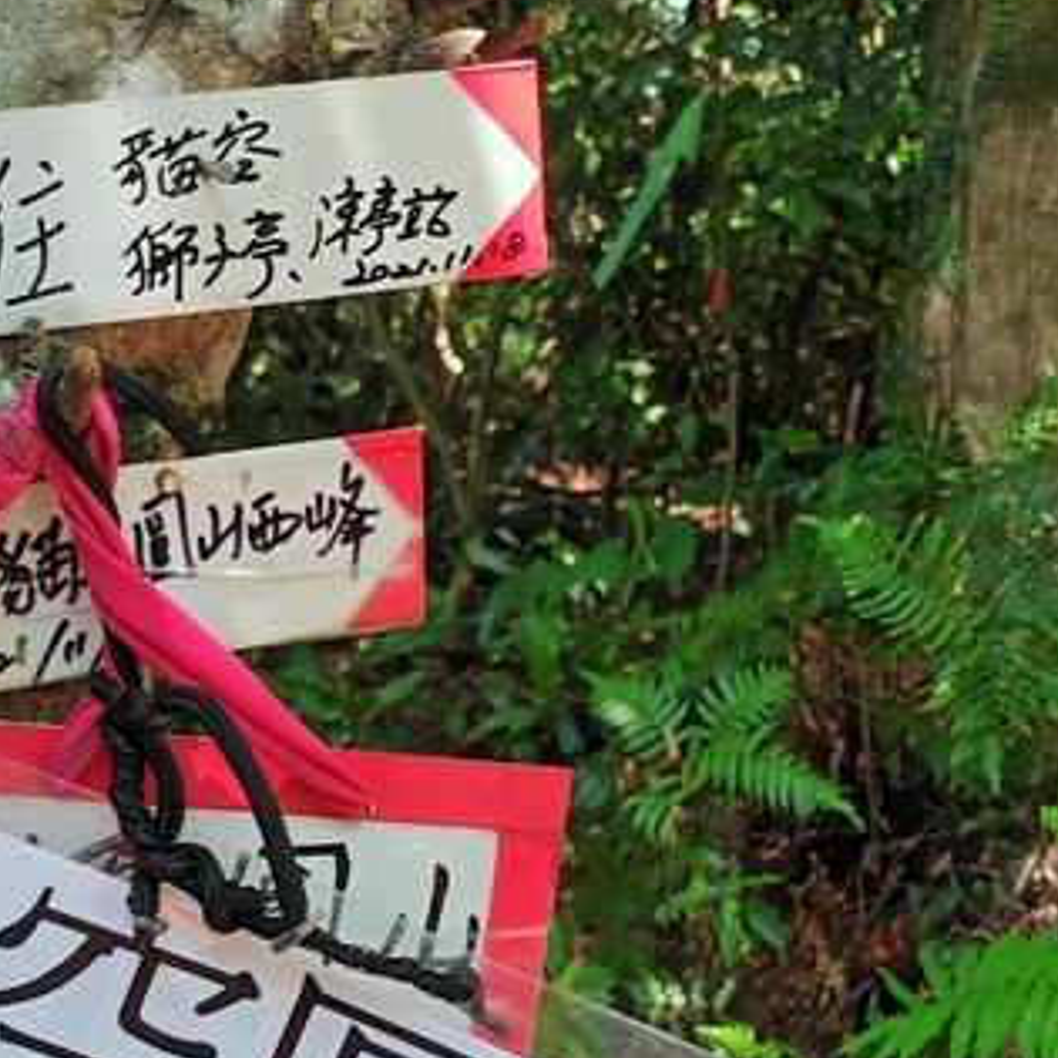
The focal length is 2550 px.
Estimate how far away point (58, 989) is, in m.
0.66
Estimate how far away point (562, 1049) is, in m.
0.68
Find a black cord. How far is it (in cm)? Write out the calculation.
Location: (162, 777)
Endpoints: (38, 381), (350, 972)
Span in pixels = sqrt((350 - 38)^2 + (972 - 381)^2) = 668 px
Real span: about 17.3 cm
Distance = focal length * real span / span in pixels = 2550 * 17.3 / 668 = 66.0 cm
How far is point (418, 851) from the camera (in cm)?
71.0
